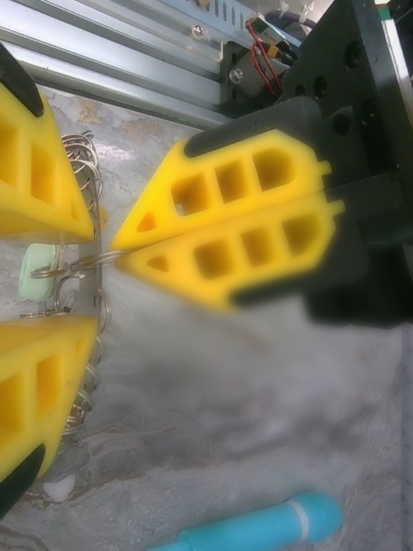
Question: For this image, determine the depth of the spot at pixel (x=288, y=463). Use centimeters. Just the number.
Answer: 38.7

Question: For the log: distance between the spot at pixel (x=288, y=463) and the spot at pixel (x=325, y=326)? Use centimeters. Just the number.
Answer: 16.7

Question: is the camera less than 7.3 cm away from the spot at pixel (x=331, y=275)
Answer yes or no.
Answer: No.

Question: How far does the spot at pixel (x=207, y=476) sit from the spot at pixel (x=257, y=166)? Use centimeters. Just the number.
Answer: 31.6

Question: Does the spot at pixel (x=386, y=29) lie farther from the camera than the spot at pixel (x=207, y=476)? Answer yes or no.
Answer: No.

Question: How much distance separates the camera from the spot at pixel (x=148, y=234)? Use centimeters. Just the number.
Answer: 9.5

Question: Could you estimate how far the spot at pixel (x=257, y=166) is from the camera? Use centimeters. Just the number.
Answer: 9.9

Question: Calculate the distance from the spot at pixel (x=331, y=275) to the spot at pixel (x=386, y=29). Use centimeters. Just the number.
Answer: 6.9

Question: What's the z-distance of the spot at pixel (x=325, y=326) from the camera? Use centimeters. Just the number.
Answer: 42.6

